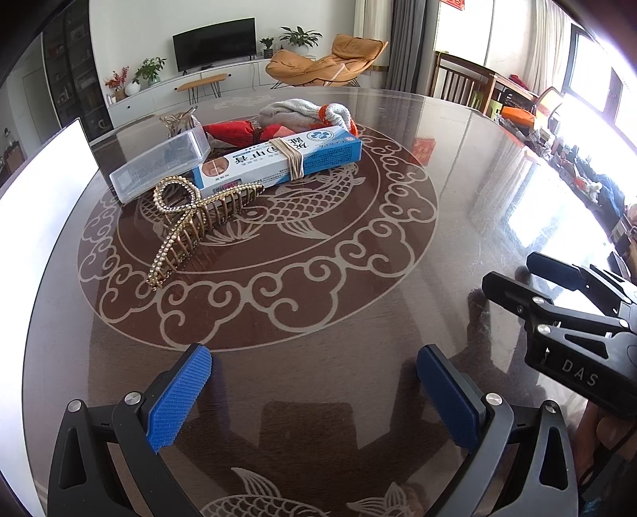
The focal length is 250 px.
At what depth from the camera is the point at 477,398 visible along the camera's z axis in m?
0.062

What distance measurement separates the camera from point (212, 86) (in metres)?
1.801

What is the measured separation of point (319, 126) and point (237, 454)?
10.42 inches

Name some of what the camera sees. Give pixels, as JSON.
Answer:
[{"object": "clear plastic box", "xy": [159, 167]}, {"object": "dark glass-topped counter", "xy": [398, 247]}]

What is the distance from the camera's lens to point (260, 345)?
0.381ft

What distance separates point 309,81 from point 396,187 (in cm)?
162.6

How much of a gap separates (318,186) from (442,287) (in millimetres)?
121

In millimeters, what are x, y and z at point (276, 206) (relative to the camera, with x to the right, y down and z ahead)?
(-26, -51, 174)

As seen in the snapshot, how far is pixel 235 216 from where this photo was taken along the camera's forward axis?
16.8cm

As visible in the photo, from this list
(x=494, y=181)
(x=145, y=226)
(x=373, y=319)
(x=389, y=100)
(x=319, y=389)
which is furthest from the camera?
(x=389, y=100)

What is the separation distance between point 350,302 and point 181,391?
0.308ft

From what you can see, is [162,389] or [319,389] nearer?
[162,389]

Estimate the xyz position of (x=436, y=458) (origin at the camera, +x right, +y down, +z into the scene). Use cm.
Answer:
(6.0, 8.8, 8.2)

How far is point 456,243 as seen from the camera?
0.158 meters

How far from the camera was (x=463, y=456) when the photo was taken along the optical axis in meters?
0.080

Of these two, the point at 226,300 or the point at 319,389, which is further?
the point at 226,300

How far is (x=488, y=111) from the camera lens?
4.251 feet

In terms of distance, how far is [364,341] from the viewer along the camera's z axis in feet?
0.388
